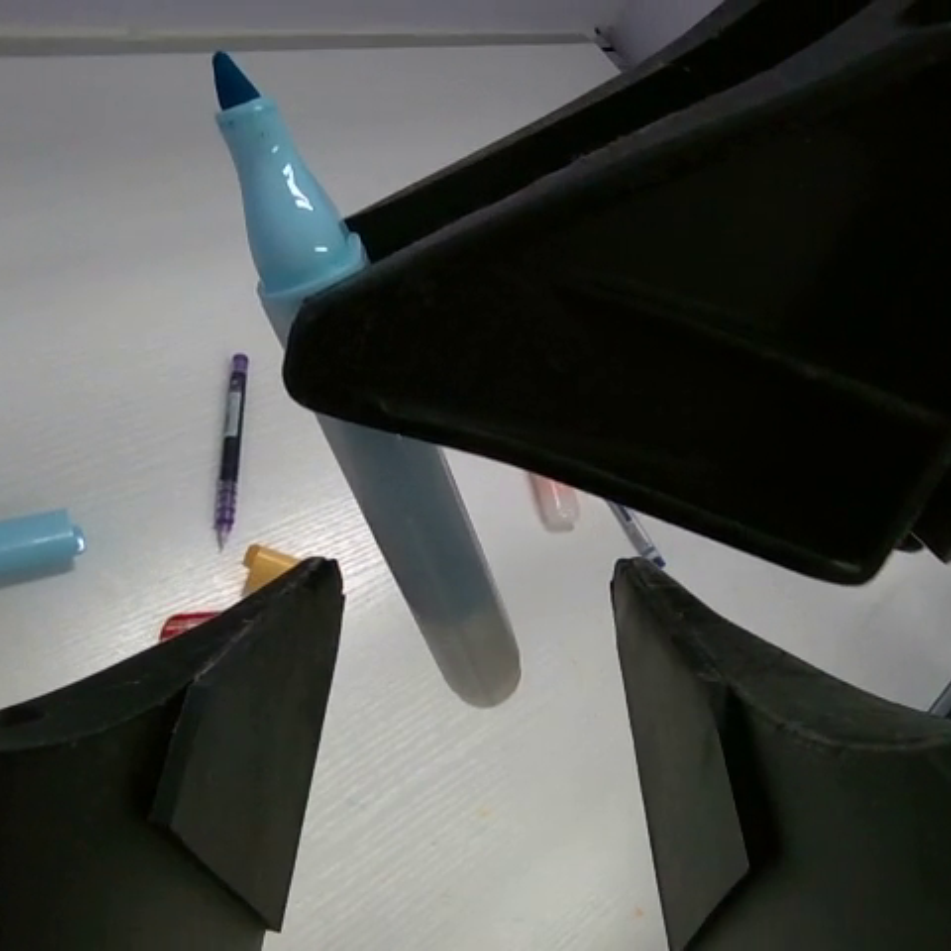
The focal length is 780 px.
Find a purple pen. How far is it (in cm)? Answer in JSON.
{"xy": [232, 434], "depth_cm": 42.5}
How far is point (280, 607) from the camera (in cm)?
11.3
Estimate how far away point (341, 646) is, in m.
0.400
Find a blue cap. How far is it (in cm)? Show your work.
Location: (38, 543)
Edge pixels: (22, 518), (33, 572)
Apparent span = sqrt((33 - 22)**2 + (572 - 518)**2) = 55 px
Real span ~ 2.5 cm
Depth = focal length * real span / apparent span = 780 * 2.5 / 55 = 35.5 cm
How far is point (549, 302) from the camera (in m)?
0.090
